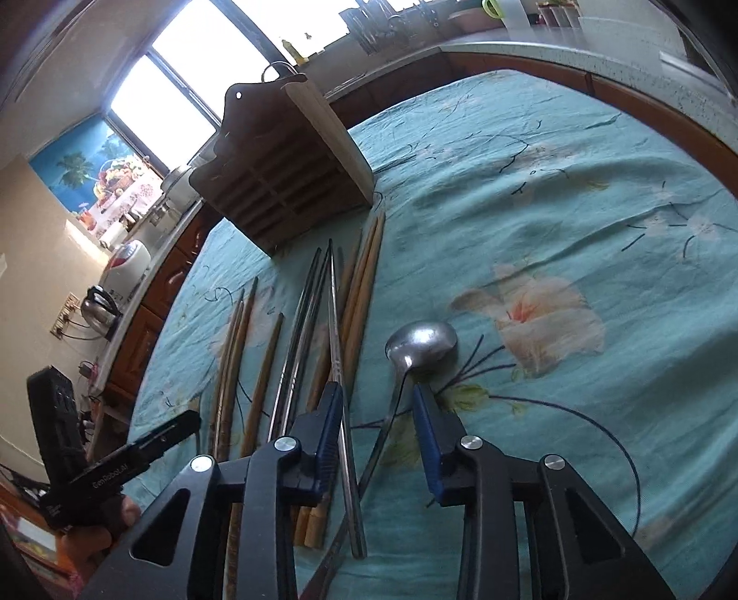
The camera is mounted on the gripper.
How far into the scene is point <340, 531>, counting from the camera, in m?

approximately 0.104 m

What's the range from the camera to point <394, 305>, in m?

approximately 0.165 m

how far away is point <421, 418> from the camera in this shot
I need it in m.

approximately 0.097 m

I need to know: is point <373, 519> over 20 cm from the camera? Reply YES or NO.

NO

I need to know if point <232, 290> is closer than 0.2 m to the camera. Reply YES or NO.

NO

